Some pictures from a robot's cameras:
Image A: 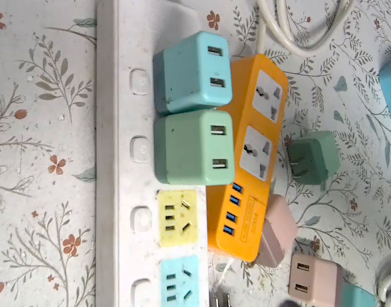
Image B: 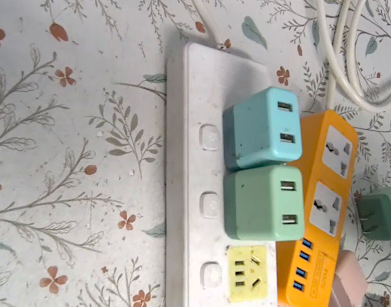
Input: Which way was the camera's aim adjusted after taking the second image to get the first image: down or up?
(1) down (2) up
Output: 1
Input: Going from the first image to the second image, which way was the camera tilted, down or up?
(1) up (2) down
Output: 1
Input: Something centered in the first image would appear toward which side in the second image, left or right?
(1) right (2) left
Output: 1
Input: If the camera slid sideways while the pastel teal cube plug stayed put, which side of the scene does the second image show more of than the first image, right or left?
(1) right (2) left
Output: 2
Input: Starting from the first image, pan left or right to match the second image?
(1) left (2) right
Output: 1
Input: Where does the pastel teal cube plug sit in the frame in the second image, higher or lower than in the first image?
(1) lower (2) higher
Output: 1
